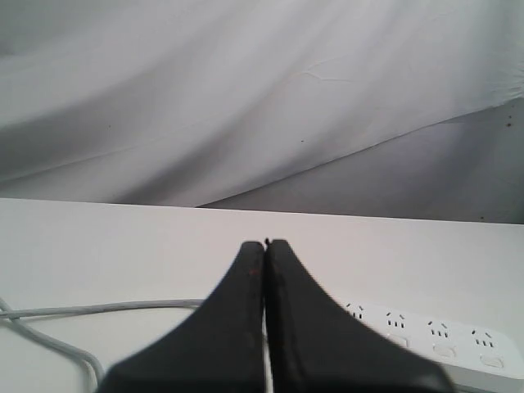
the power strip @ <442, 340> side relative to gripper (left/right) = Right.
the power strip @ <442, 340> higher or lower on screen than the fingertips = Lower.
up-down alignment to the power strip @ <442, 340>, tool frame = Down by 21.1 cm.
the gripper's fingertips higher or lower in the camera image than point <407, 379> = Higher.
